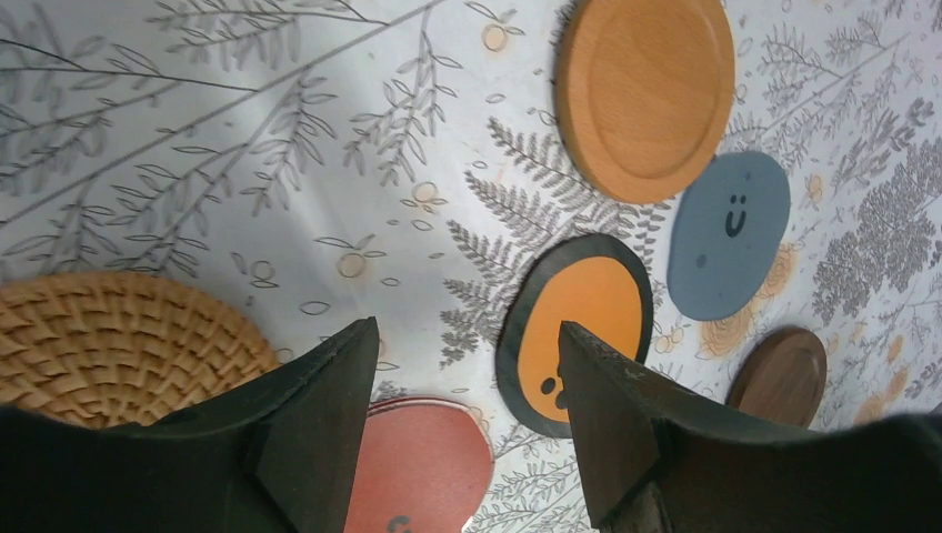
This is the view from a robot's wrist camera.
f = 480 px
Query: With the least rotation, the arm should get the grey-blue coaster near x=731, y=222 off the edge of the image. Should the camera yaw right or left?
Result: left
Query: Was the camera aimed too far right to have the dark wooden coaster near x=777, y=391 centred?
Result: no
